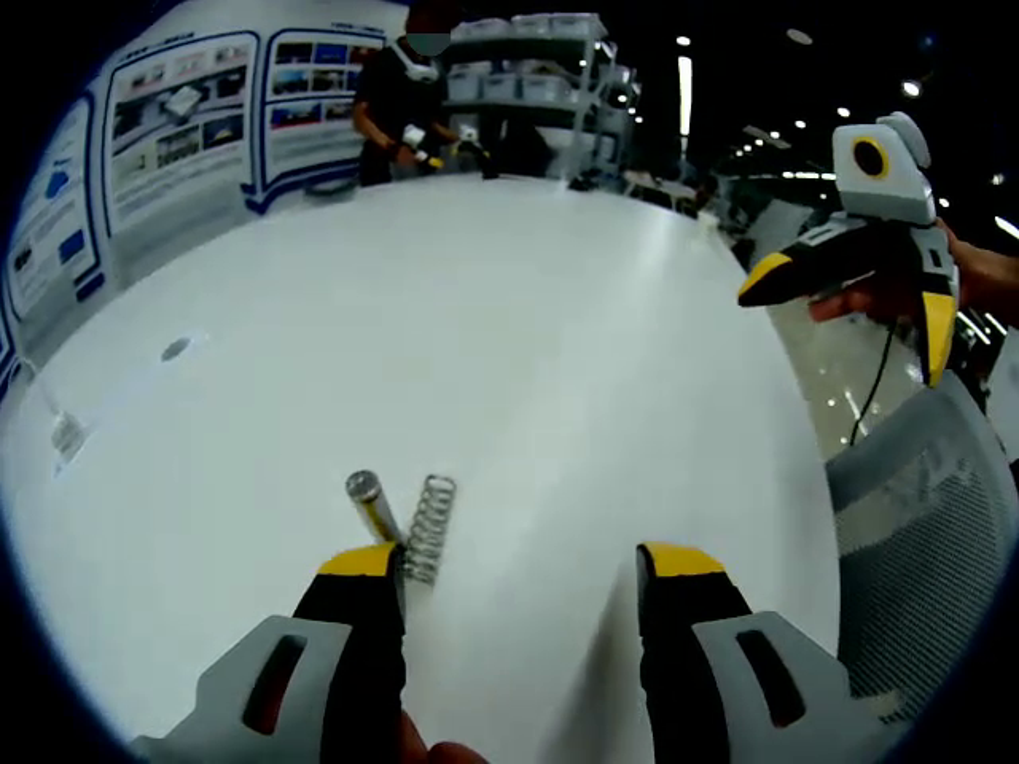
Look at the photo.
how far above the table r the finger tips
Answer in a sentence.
The tips are 2.7 cm up.

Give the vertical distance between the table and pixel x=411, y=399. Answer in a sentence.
Its height is 0.0 cm.

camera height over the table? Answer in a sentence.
The camera is at 14.6 cm.

